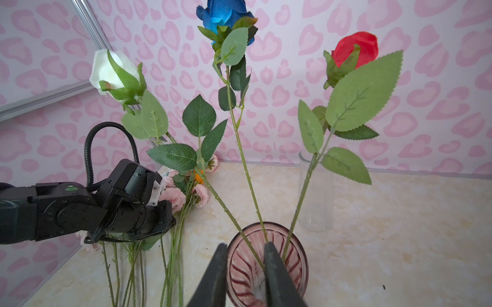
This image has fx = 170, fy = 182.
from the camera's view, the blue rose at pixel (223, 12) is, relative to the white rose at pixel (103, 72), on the right.
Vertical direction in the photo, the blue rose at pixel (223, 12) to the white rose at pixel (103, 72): down.
